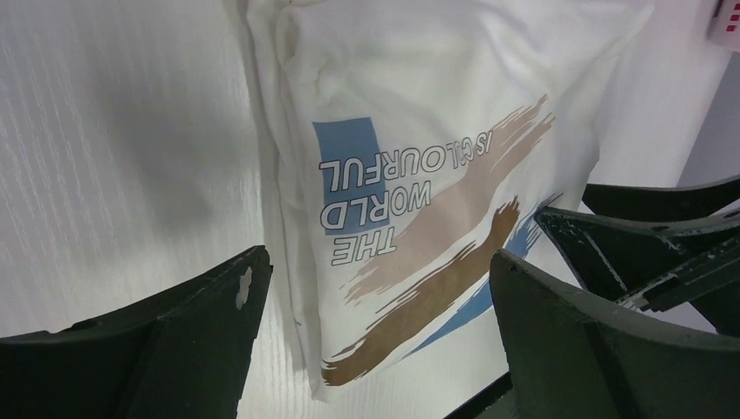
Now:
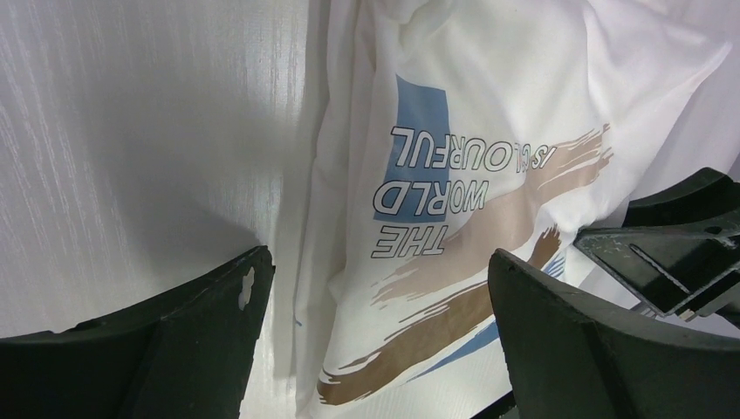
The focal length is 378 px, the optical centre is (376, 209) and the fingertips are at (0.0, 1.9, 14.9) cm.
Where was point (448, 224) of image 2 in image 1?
[395, 225]
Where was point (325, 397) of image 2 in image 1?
[329, 380]
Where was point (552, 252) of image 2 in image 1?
[512, 224]
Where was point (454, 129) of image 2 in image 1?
[384, 147]
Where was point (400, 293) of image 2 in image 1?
[369, 290]
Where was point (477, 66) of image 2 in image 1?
[392, 91]
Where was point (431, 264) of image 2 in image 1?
[389, 260]
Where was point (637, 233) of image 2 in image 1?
[589, 219]
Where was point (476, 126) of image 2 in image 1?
[406, 138]
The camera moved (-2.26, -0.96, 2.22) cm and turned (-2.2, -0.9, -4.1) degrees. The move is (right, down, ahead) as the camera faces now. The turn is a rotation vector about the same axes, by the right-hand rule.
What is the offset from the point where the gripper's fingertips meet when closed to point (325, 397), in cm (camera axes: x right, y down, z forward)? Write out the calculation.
Same point in image 1: (329, 380)
Lens distortion: small
With the camera's turn undone = (329, 380) rotated by (2.2, 0.9, 4.1) degrees = (324, 359)
Shift in y = 359 - 397 = -38 px
Pixels from centre = 359 - 209 = 150 px
Depth = (focal length × move down - pixels from centre × move ahead) / shift = (378 × (-0.96) - 150 × 2.22) / (-38) = (-362.88 - 333) / (-38) = -695.88 / (-38) = 18.3 cm
Right of the camera = (x - centre x) × depth / focal length = (325 - 376) × 18.3 / 378 = -2.5 cm
Down from the camera = (y - centre y) × depth / focal length = (397 - 209) × 18.3 / 378 = 9.1 cm
Offset = (right, down, depth) - fingertips = (-2.5, 9.1, 18.3) - (0.0, 1.9, 14.9) = (-2.5, 7.2, 3.4) cm
Between the fingers? no
